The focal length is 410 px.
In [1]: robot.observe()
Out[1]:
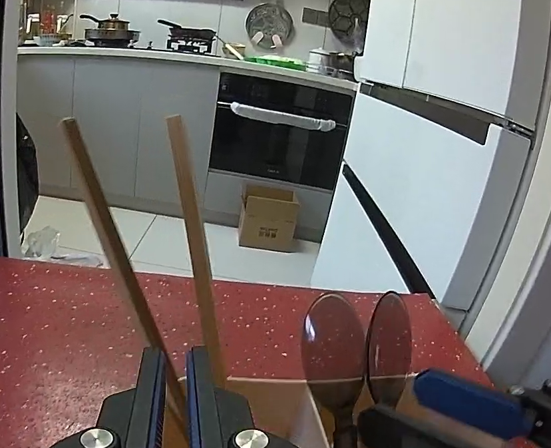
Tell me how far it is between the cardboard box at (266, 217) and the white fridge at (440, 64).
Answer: 1.19 metres
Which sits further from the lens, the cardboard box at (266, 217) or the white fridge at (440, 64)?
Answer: The cardboard box
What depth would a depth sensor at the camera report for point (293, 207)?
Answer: 1.79 metres
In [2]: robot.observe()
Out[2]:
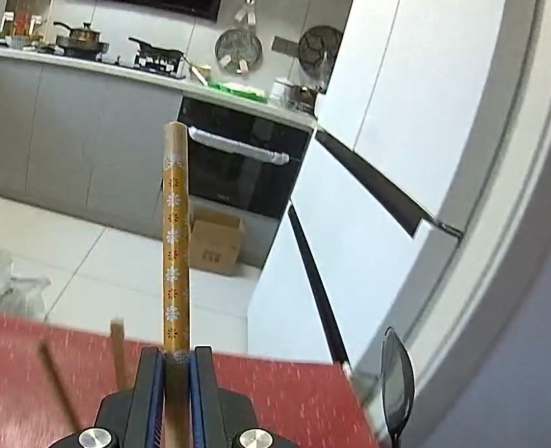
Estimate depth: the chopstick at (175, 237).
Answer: 0.13 metres
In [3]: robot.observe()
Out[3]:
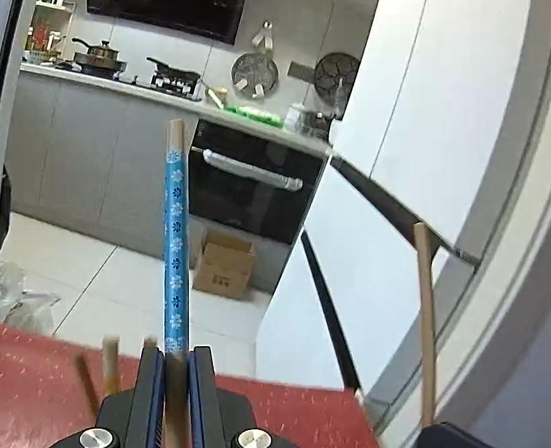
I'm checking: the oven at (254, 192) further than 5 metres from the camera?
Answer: No
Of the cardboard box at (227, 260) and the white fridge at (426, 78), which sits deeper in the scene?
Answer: The cardboard box
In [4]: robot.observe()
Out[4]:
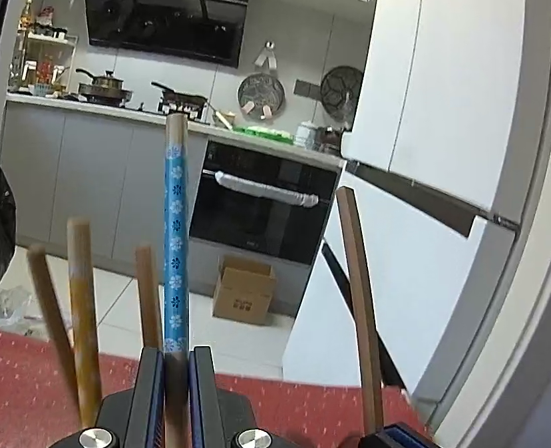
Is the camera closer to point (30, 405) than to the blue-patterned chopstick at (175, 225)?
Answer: No
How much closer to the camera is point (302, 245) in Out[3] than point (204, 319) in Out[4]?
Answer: 0.33 metres
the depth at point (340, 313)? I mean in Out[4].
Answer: 1.01 metres
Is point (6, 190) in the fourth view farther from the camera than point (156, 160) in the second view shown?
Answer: No
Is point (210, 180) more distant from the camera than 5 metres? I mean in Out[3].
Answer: No
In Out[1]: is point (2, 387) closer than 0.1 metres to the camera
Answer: No
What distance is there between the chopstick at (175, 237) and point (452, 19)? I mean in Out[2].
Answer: 0.69 metres
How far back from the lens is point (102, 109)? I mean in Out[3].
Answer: 1.72 metres
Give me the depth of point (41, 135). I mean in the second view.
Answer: 1.71 metres
